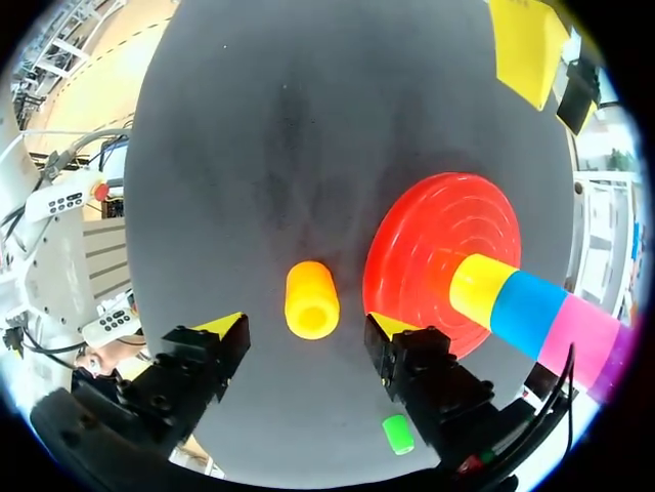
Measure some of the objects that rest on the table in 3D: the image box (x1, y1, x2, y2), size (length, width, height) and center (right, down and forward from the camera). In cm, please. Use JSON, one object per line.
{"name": "yellow plastic cup", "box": [285, 261, 340, 340], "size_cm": [2.9, 2.6, 5.4], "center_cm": [-0.9, 2.7, 12.4]}

